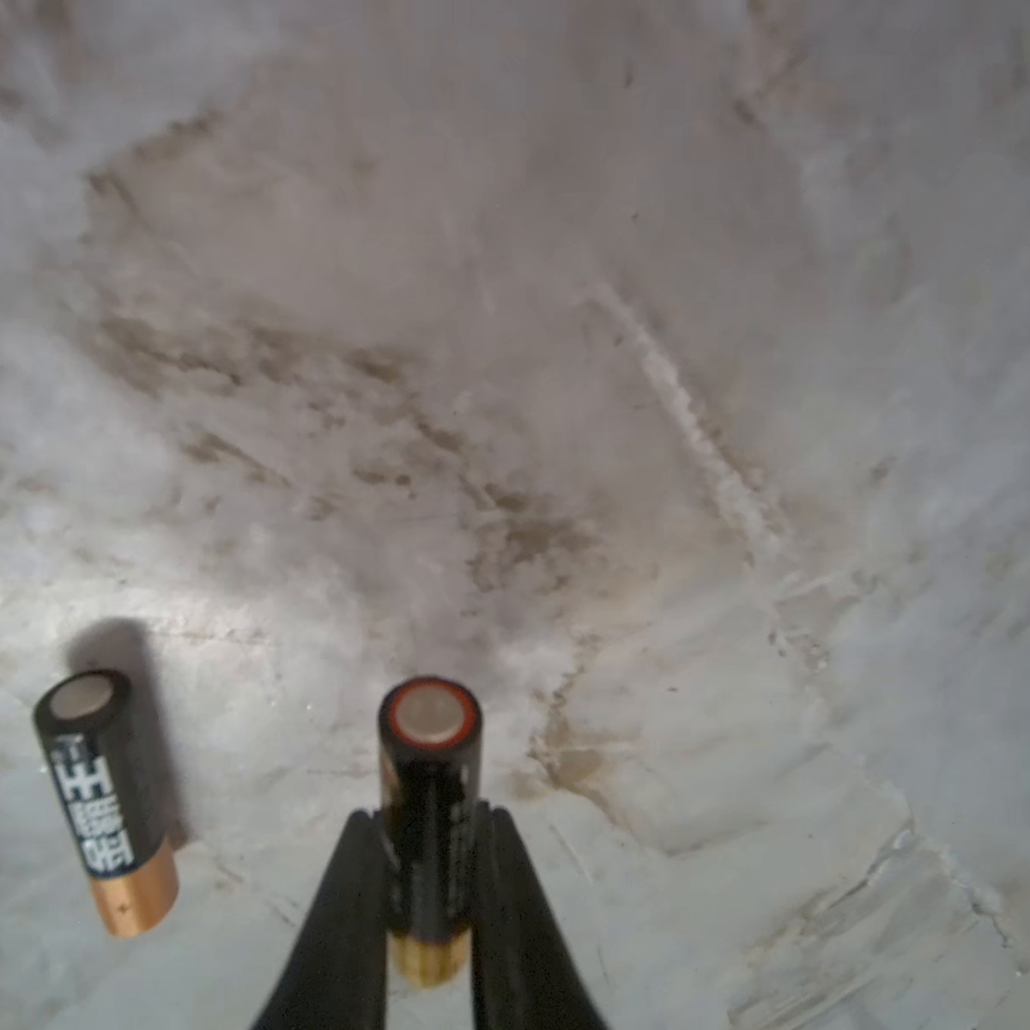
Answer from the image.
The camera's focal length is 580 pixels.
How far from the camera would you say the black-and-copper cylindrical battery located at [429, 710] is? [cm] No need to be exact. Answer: 7
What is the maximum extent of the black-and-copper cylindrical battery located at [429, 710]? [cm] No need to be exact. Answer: 4
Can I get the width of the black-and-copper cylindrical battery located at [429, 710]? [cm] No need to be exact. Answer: 1
